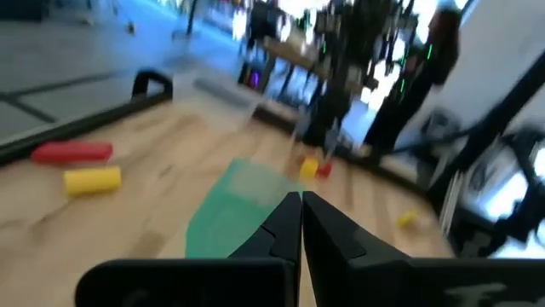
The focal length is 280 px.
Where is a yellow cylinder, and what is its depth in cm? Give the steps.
Position in the image: (89, 180)
Edges: (91, 169), (94, 192)
Size in pixels = sqrt((94 - 91)^2 + (192 - 169)^2) = 23 px
True size: about 3.0 cm
Depth = focal length * true size / size in pixels = 280 * 3.0 / 23 = 36.5 cm
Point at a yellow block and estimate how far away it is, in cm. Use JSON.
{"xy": [309, 166], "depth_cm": 61.0}
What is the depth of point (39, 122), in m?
1.656
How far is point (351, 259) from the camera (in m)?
0.058
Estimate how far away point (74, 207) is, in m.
0.335
